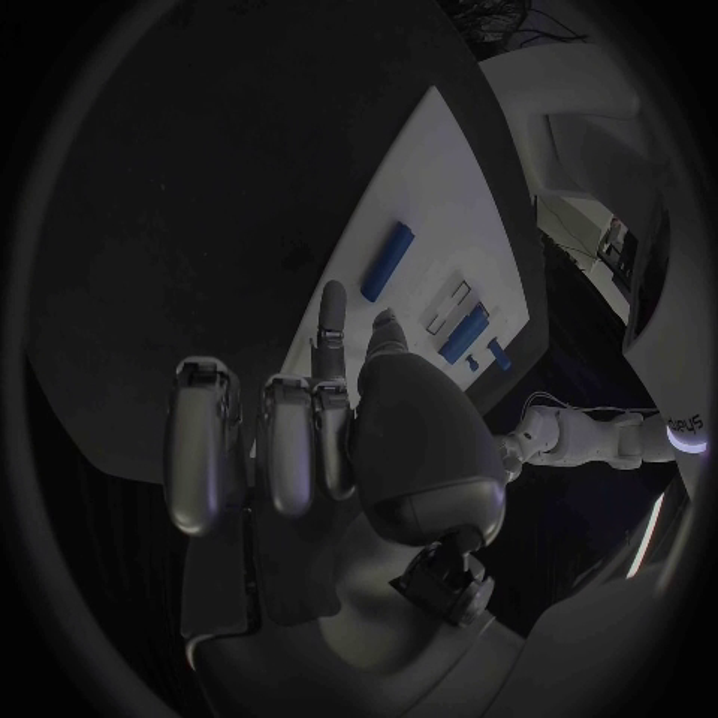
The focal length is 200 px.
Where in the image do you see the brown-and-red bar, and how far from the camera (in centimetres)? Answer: I can't find the brown-and-red bar in this picture.
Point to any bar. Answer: (394, 259)
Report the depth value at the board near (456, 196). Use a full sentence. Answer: In this image, the depth of the board near (456, 196) is roughly 12.8 centimetres.
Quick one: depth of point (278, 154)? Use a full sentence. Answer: The z-distance from the camera to point (278, 154) is 8.8 centimetres.
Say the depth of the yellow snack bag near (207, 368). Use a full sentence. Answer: I'd need a view that shows the yellow snack bag, and this one doesn't.
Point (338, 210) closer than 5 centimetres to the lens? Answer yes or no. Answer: No
